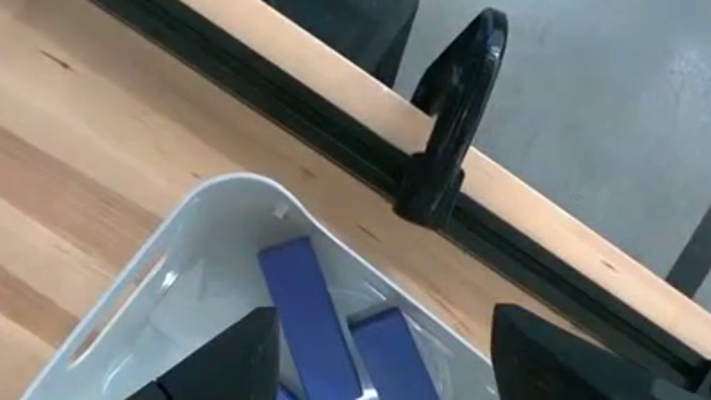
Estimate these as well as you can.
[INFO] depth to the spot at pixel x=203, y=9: 0.273 m
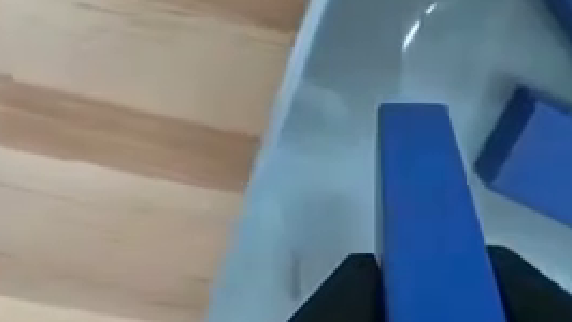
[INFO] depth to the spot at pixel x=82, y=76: 0.176 m
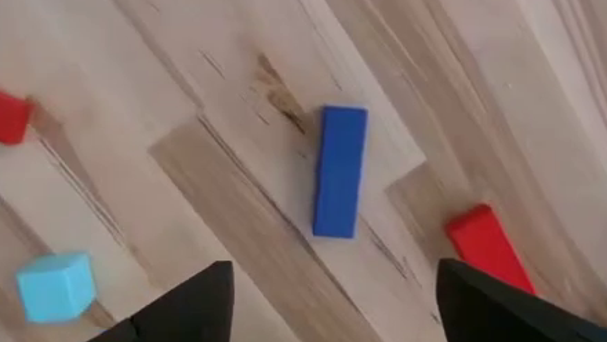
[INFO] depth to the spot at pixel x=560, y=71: 0.268 m
